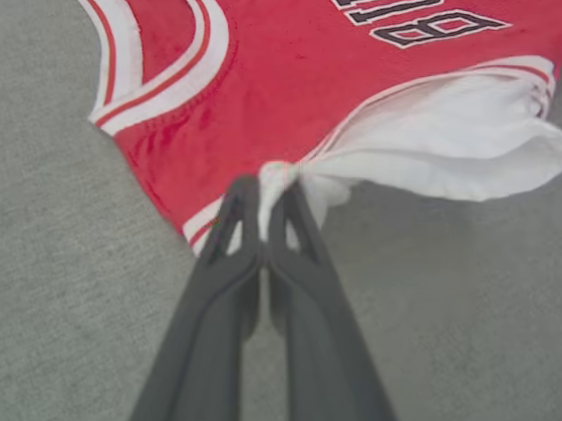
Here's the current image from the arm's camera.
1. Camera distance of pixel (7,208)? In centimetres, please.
22.4 cm
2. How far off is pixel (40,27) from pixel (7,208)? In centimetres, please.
12.3 cm
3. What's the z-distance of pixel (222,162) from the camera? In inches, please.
9.0 in
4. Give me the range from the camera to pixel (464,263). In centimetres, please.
21.9 cm
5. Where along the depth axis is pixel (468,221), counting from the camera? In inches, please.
8.9 in
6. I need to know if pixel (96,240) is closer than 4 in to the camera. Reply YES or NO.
NO
